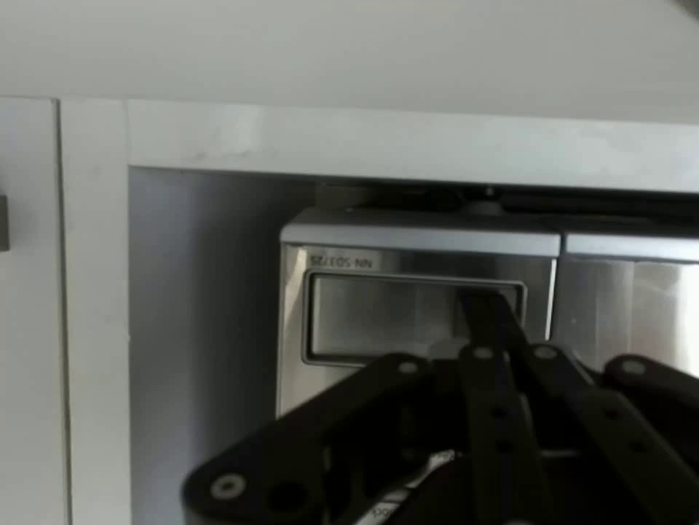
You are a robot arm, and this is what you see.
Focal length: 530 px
Can you tell how far pixel 31,136 is from the camera? Reply in plain English. Estimated at 15.7 cm.
Can you tell how far the wide framed button located at 379,314 is from the camera? Reply in plain English. Estimated at 16.3 cm.
Can you tell how far pixel 386,80 is from the camera? Reply in plain English. Estimated at 49.4 cm.
